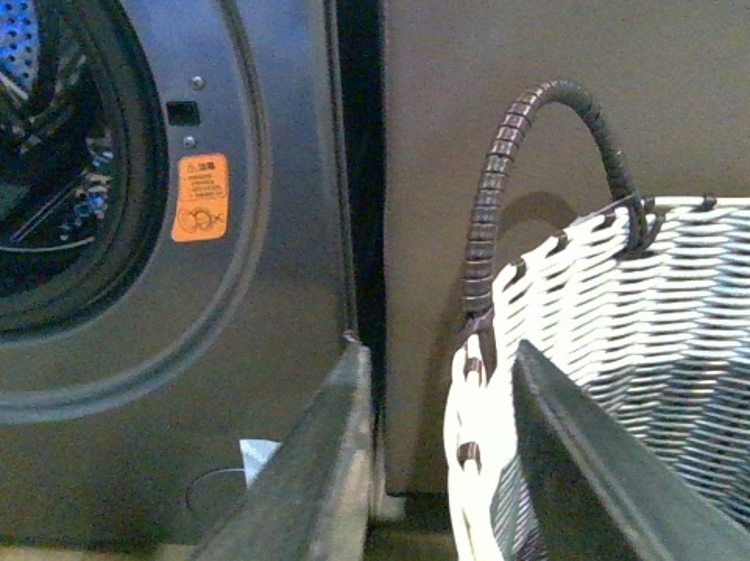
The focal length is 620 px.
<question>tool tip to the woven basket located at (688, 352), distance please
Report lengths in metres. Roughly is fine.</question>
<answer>0.34 meters, roughly.</answer>
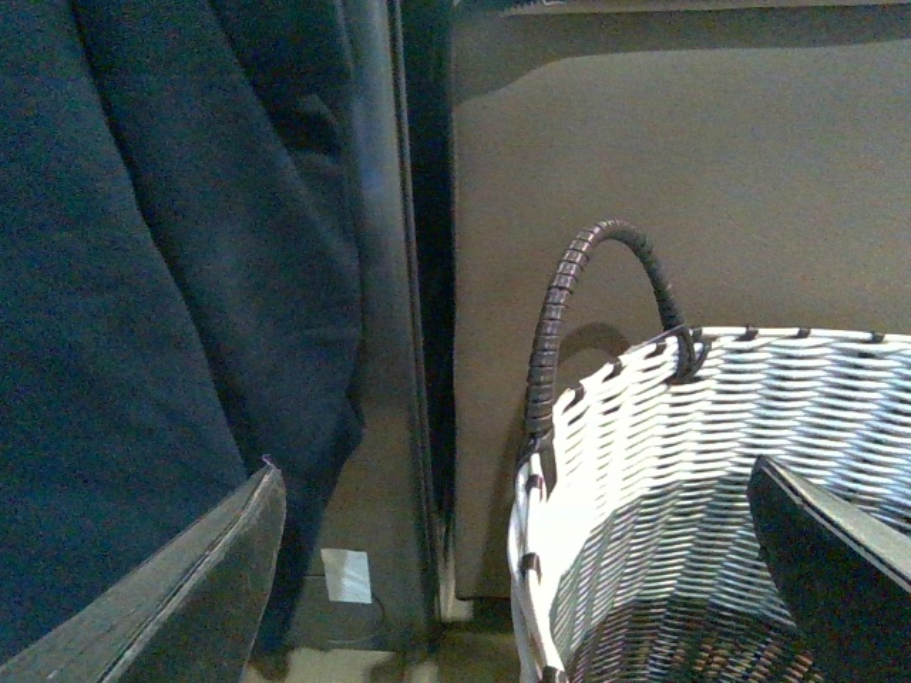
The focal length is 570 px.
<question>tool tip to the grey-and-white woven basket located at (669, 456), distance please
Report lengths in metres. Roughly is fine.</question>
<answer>0.30 meters, roughly.</answer>
